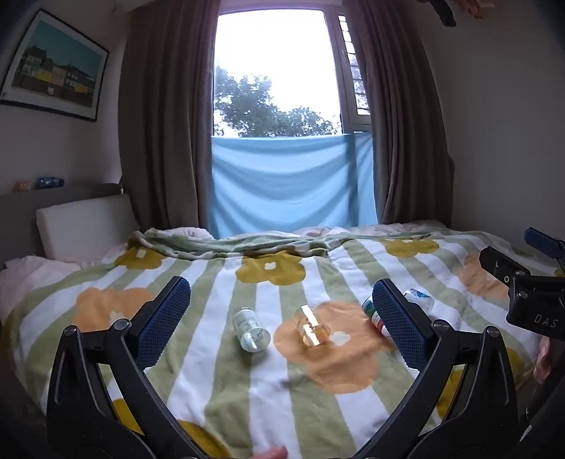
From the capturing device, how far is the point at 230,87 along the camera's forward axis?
1.23m

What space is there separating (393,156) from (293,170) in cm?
62.0

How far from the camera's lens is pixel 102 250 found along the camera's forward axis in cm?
73.9

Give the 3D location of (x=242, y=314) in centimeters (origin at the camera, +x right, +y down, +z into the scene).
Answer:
(-8.8, 20.3, 42.8)

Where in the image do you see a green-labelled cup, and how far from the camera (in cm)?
[251, 334], 37.7 cm

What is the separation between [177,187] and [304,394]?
1.09 meters

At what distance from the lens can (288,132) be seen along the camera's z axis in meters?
1.33

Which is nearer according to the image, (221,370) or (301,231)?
(221,370)

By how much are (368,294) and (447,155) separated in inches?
47.06

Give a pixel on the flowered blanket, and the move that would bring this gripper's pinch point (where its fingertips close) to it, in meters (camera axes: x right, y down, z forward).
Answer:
(219, 381), offset (-0.113, 0.254, 0.163)

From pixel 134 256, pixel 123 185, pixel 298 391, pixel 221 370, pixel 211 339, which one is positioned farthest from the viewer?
pixel 123 185

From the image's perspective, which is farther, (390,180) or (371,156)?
(371,156)

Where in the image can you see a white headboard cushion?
(85, 229)

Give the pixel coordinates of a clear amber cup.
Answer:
(313,330)

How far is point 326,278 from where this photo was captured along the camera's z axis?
26.61 inches

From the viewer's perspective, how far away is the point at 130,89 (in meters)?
0.94

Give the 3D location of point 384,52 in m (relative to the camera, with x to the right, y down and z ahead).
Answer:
(0.660, -1.090, 1.006)

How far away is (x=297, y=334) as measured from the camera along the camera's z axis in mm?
429

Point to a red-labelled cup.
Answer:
(373, 313)

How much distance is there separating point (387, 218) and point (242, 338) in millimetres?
1153

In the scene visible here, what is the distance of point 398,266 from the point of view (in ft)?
2.14

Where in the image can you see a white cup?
(420,299)

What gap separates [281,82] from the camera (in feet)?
4.13
